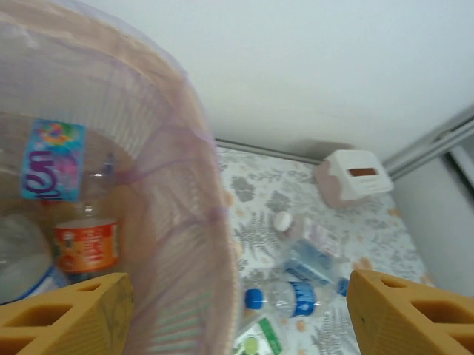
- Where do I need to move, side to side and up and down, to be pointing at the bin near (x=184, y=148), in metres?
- 0.037 m left / 0.003 m up
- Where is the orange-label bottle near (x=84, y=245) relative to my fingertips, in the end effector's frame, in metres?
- 0.143 m left / 0.101 m down / 0.146 m forward
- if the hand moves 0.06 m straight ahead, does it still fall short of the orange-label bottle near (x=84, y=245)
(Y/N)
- Y
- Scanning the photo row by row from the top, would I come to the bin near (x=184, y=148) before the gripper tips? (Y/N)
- Y
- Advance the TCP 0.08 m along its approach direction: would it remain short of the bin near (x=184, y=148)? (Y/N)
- Y
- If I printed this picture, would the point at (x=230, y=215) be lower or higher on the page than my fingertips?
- higher
